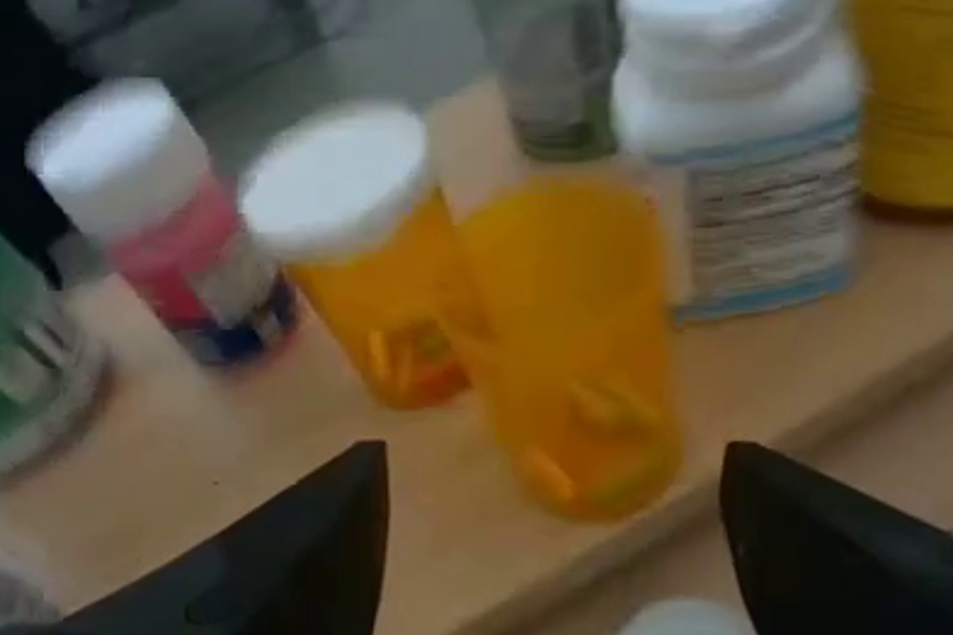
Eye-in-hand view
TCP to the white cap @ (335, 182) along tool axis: 7.6 centimeters.
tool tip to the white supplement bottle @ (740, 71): 8.7 centimeters.
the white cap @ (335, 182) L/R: Left.
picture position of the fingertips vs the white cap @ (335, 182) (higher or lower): Lower.
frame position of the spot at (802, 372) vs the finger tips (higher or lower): Higher.
